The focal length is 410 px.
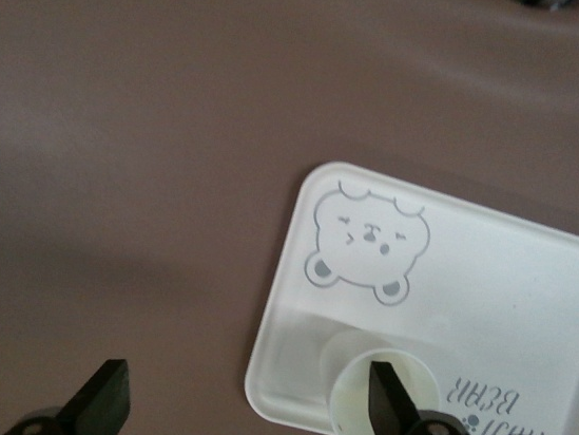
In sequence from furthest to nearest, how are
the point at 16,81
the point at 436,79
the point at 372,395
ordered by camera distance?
1. the point at 436,79
2. the point at 16,81
3. the point at 372,395

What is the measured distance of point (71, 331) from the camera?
0.321 metres

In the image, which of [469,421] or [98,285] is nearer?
[98,285]

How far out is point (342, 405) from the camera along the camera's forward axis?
0.866ft

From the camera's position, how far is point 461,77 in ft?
1.179

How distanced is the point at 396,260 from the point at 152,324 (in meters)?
0.211

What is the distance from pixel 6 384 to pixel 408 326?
0.336m

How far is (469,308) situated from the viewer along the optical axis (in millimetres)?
361

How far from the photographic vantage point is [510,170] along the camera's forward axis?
36.6cm

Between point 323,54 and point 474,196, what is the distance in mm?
179

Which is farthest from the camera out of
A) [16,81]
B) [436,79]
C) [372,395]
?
[436,79]

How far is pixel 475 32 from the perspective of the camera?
360 mm

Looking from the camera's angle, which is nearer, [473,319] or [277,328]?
[277,328]

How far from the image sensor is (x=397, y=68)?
352 mm

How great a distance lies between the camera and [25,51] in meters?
0.315

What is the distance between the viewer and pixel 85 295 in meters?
0.323

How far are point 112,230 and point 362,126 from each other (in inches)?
8.81

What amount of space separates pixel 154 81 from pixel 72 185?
0.106 metres

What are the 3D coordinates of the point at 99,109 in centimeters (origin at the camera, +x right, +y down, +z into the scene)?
(-15.2, -8.6, 32.2)

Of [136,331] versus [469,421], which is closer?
[136,331]

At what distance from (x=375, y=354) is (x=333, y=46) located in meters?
0.245

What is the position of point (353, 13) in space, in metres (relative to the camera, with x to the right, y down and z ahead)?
(0.054, -0.171, 0.347)

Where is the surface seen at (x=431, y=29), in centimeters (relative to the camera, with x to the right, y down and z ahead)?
(12.1, -16.1, 35.6)
